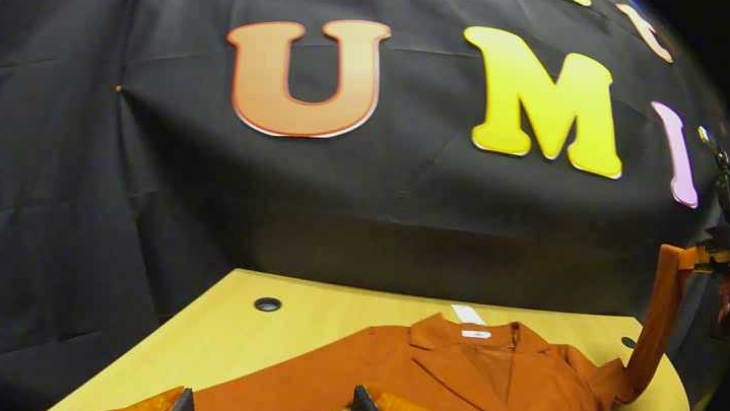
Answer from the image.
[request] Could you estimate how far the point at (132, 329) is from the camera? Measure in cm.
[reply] Depth: 54.4 cm.
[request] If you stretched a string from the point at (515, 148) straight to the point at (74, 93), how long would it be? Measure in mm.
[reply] Around 865 mm, point to point.
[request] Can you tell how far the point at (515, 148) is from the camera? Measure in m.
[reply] 0.530 m, roughly.
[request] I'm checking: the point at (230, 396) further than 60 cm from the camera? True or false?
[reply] False.
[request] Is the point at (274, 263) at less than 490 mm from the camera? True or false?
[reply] False.
